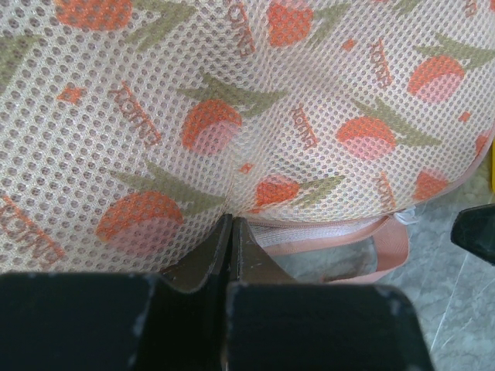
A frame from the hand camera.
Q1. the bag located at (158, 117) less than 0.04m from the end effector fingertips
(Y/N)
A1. N

